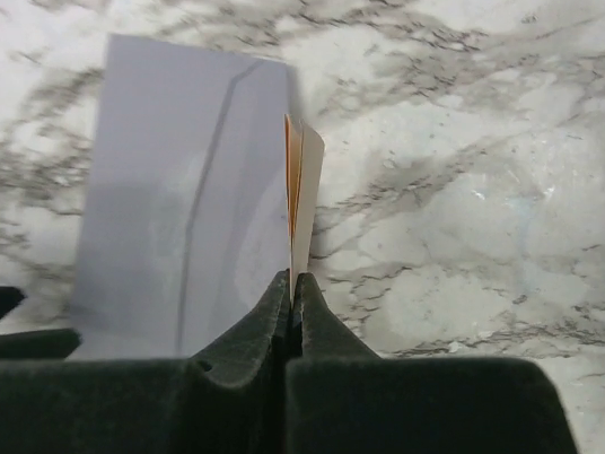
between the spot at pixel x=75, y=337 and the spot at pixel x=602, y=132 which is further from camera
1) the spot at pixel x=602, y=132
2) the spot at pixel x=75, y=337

2) the spot at pixel x=75, y=337

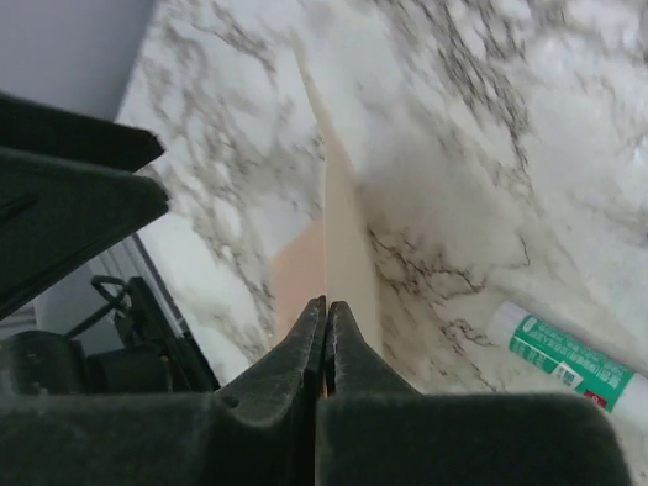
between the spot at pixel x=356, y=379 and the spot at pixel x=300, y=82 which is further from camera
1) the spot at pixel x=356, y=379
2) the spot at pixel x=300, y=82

2) the spot at pixel x=300, y=82

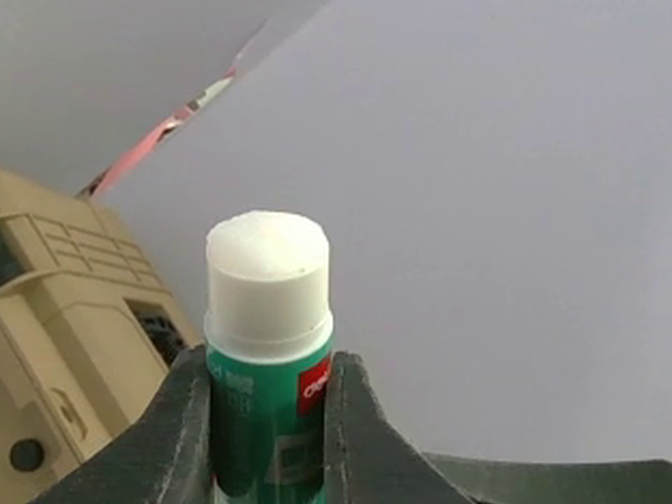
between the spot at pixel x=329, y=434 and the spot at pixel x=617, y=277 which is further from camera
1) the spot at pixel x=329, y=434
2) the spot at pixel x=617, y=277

2) the spot at pixel x=617, y=277

